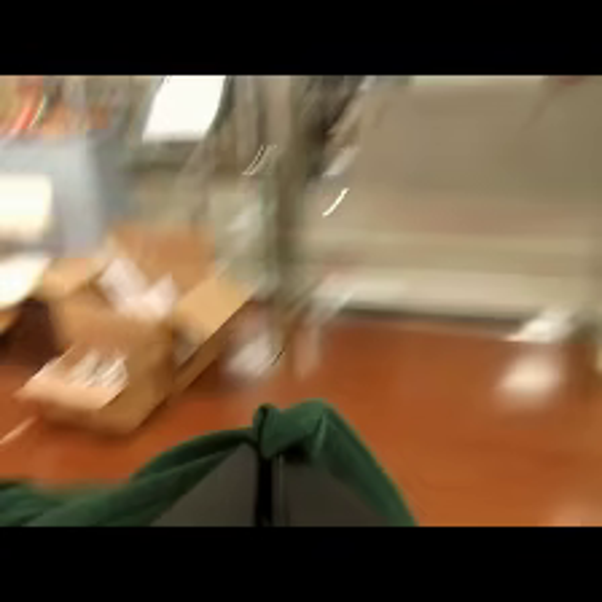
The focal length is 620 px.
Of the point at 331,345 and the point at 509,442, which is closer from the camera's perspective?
the point at 509,442

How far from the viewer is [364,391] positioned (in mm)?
923

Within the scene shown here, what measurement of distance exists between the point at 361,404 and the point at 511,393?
8.54 inches

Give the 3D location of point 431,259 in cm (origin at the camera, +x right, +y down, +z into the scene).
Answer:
(28.6, -12.8, 103.7)

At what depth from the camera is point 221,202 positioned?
1.019 meters

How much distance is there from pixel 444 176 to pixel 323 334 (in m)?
0.325

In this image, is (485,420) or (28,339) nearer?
(485,420)

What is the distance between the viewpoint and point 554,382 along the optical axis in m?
0.904

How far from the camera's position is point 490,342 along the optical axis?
101.7 cm

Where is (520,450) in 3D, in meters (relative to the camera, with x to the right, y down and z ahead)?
(0.330, 0.146, 0.786)

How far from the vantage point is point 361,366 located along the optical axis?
0.981m

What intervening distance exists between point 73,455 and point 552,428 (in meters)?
0.641

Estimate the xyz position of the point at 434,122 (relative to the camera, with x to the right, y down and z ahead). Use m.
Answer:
(0.259, -0.321, 0.927)

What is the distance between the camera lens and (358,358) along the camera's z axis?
100.0 cm

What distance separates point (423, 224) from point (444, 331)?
7.45 inches

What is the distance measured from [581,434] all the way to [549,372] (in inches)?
5.80

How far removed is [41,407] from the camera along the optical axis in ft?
2.915

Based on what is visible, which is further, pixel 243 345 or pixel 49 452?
pixel 243 345

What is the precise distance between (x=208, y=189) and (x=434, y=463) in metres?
0.557

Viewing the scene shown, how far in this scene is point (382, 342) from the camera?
3.417 feet

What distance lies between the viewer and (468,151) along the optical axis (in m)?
0.940
